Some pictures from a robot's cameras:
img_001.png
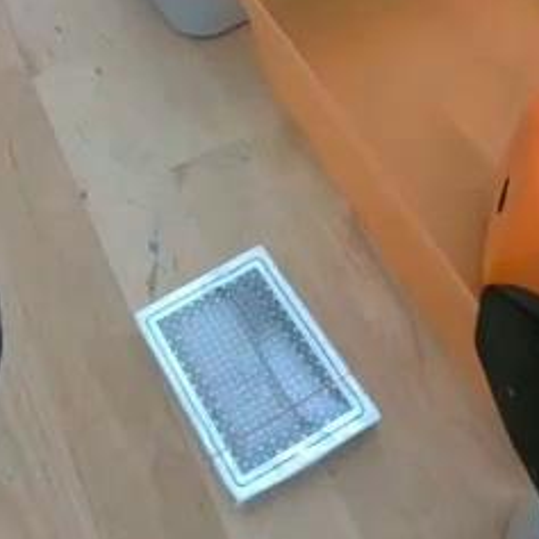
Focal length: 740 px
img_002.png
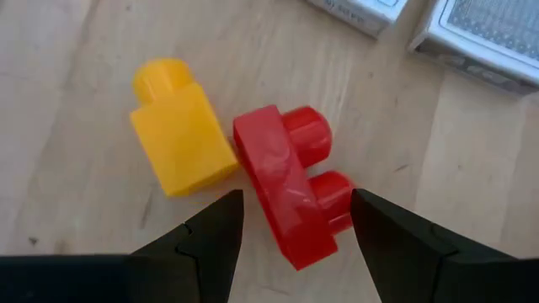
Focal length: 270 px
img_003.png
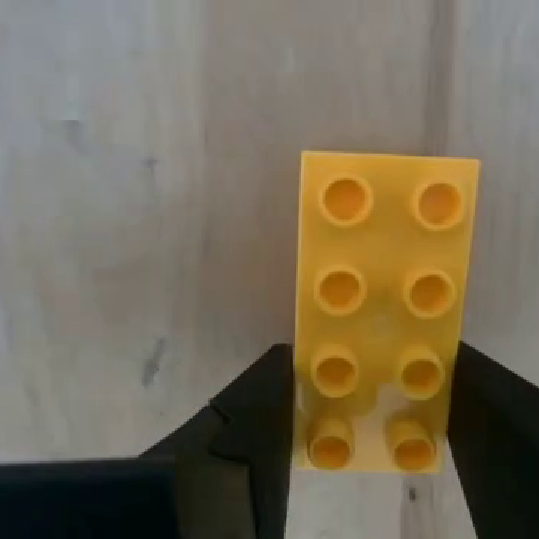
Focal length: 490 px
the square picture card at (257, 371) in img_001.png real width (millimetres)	67
